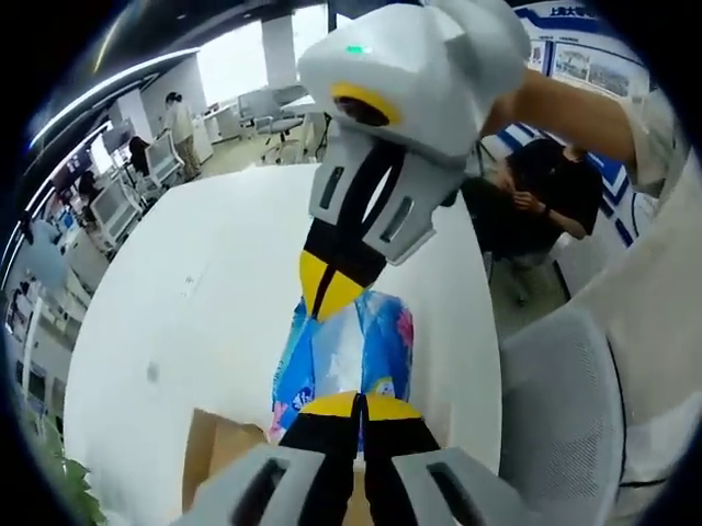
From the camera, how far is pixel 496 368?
0.292m

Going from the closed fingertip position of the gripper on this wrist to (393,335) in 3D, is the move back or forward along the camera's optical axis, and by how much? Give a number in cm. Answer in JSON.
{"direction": "forward", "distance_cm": 2.6}

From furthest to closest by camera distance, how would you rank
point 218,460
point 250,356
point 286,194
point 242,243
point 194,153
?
1. point 194,153
2. point 286,194
3. point 242,243
4. point 250,356
5. point 218,460

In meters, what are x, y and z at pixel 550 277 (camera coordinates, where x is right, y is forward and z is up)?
(1.389, 1.292, 0.062)

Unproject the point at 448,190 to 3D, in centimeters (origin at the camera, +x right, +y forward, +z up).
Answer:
(4.2, 10.0, 4.7)

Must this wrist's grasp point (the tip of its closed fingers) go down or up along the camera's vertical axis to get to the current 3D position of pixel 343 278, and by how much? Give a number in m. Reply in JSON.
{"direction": "up", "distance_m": 0.055}

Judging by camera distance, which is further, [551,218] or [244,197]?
[551,218]

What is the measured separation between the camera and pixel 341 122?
9.8 centimetres

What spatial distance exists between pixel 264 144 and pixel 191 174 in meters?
1.176

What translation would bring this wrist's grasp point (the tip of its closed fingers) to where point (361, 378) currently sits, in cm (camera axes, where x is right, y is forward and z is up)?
(0.2, 0.5, -0.4)

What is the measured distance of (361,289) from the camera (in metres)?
0.132

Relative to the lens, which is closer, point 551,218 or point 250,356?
point 250,356

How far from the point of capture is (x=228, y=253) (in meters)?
0.438

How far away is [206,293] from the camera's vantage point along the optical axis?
0.381 m

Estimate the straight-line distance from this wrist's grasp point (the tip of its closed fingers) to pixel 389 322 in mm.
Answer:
45

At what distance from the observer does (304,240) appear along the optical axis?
0.448 meters

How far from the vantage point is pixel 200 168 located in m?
2.480

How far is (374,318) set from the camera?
0.499 feet

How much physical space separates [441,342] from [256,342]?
28.3cm

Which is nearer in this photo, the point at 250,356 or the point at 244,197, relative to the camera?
the point at 250,356

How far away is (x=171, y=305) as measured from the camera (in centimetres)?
36.6

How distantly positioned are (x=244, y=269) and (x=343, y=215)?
1.188ft

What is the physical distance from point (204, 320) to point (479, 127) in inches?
17.83

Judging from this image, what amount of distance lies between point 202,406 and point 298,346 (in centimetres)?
27.6

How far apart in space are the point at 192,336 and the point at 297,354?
1.058 ft

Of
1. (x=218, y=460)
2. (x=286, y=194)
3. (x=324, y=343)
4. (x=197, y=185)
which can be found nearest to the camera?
(x=324, y=343)

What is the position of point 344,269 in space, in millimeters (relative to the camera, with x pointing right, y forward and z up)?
(-10, 133, 10)
